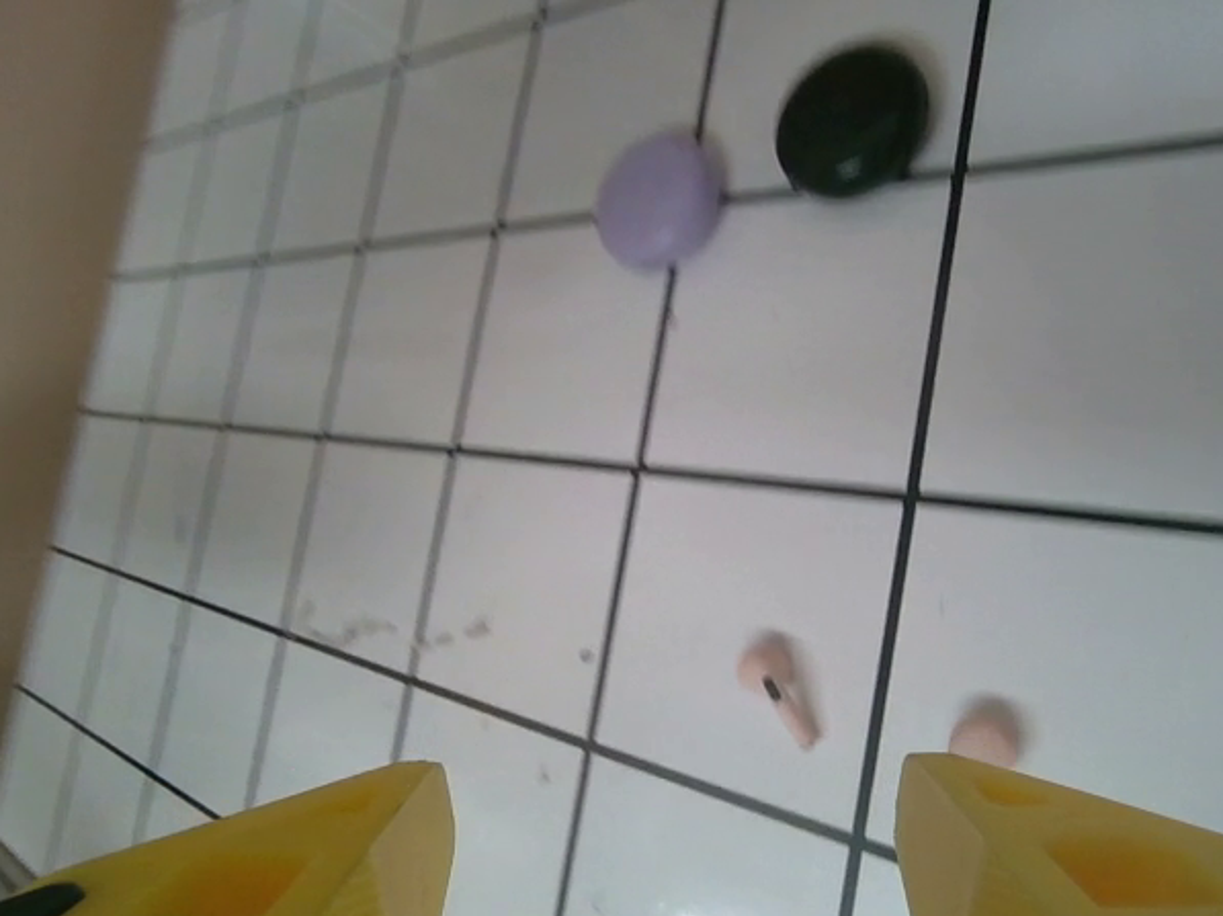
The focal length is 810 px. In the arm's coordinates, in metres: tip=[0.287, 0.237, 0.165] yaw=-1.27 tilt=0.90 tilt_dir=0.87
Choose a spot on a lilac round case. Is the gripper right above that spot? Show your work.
Lilac round case: at (658, 203)
Spot straight below the gripper: (989, 745)
Offset right in the image ≈ -0.084 m
Offset up in the image ≈ 0.183 m
Image right, in the arm's axes = (cos(yaw), sin(yaw)) = (cos(-1.27), sin(-1.27)) = (0.296, -0.955)
Image up, in the arm's axes = (-sin(yaw), cos(yaw)) = (0.955, 0.296)
Move = offset right · image right + offset up · image up = -0.084 · (0.296, -0.955) + 0.183 · (0.955, 0.296) = (0.150, 0.134) m
Goal = tip + move = (0.287, 0.237) + (0.150, 0.134) = (0.437, 0.371) m
Distance to move = √(0.150² + 0.134²) = 0.201 m
Lined up (within 0.02 m)? 0.201 ≥ 0.02, so no
